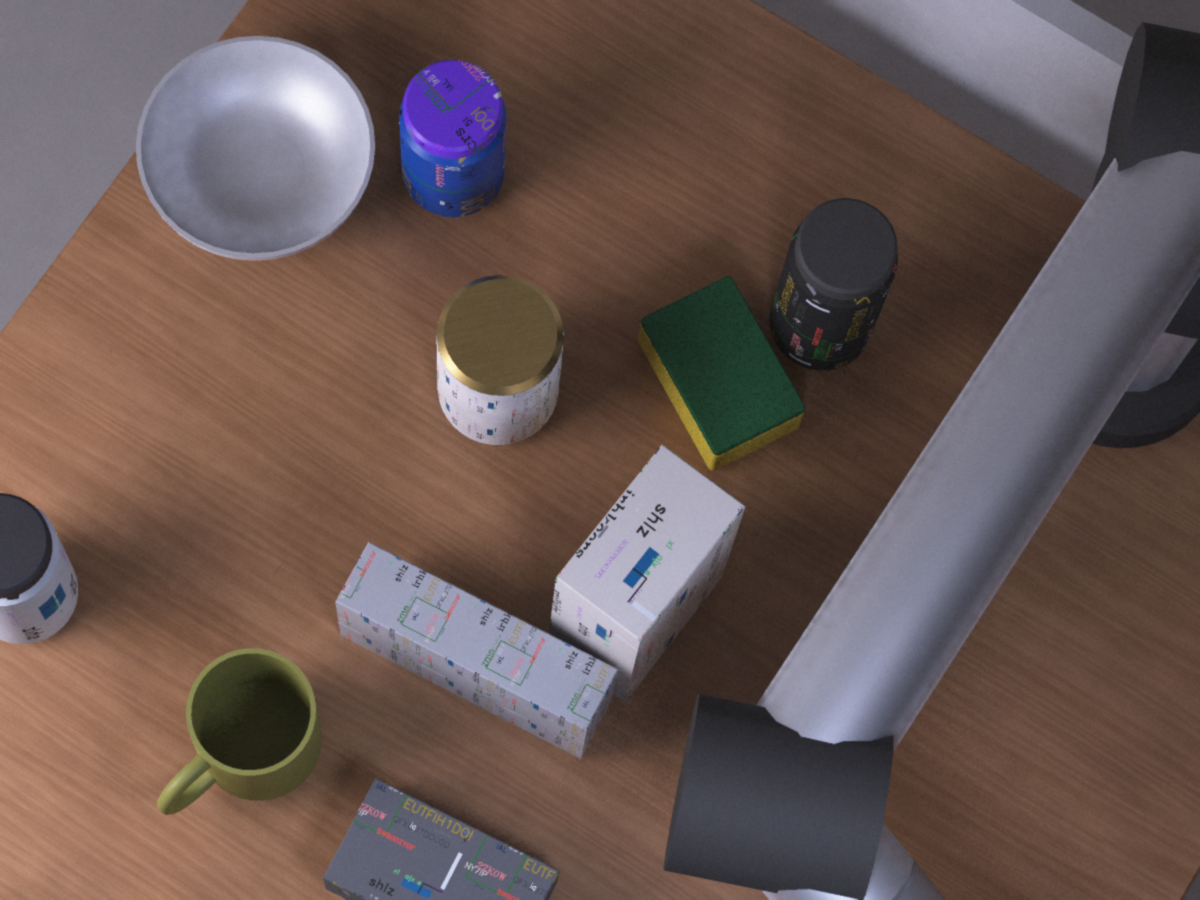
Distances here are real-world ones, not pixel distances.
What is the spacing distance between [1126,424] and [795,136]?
28.0cm

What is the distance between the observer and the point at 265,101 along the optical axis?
1966mm

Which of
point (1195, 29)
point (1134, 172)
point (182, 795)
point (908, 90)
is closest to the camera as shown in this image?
point (1134, 172)

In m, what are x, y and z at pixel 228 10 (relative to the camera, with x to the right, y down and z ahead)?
(-0.333, -0.394, 2.810)

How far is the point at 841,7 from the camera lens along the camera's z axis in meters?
2.04

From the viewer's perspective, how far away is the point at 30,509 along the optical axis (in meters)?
1.77

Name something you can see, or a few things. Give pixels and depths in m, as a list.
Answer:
- box [428,856]: 1.798 m
- mug [247,730]: 1.857 m

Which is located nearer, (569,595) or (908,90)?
(569,595)

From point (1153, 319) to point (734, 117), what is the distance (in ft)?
1.27

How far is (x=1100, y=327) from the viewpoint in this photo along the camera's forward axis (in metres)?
1.68

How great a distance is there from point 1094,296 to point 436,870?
0.50 metres

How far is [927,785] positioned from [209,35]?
1.22 meters

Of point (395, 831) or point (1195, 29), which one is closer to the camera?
point (395, 831)

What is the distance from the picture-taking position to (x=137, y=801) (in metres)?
1.85

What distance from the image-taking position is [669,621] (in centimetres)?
179.1

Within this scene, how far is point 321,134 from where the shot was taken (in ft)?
6.44

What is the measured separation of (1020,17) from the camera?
1.91 m

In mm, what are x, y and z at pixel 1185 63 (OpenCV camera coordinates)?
(318, -210, 1702)
